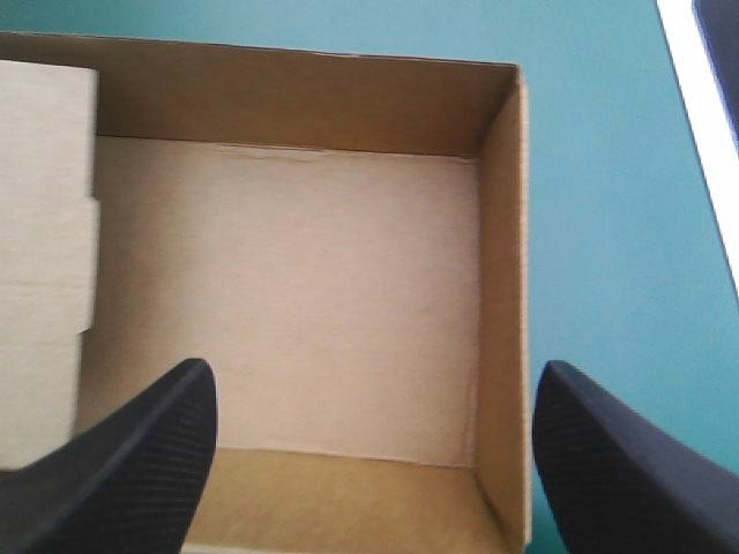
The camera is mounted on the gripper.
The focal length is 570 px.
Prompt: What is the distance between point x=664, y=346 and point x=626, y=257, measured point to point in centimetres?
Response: 5.3 cm

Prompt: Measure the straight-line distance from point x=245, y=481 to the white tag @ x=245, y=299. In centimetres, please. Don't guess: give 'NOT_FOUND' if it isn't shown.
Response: NOT_FOUND

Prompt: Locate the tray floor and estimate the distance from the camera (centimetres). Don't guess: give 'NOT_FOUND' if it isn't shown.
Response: x=289, y=289, 33.0 cm

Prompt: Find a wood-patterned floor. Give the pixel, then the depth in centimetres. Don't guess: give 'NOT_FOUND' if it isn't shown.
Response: NOT_FOUND

